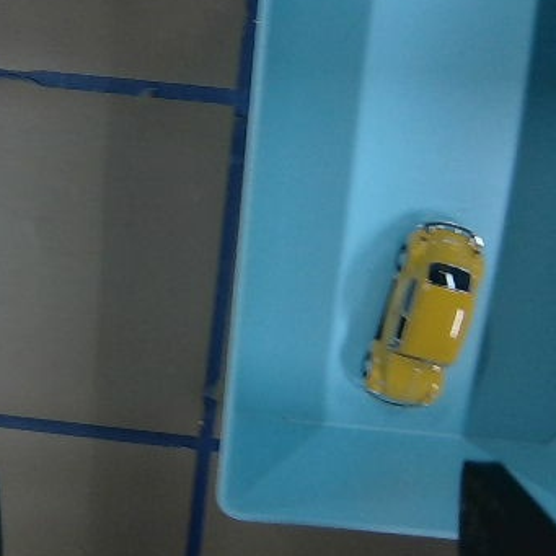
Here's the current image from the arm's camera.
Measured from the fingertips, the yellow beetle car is thirty-two centimetres away.
